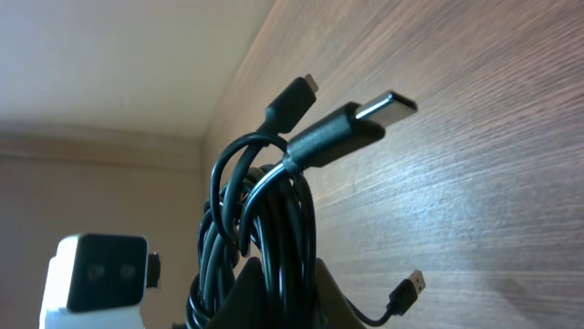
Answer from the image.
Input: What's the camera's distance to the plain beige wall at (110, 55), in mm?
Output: 623 mm
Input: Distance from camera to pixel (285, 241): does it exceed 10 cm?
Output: No
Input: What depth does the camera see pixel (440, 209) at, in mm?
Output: 224 mm
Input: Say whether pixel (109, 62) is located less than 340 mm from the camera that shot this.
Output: No
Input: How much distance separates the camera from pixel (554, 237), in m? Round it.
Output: 0.16 m
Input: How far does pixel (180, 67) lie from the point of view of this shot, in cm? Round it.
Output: 68 cm
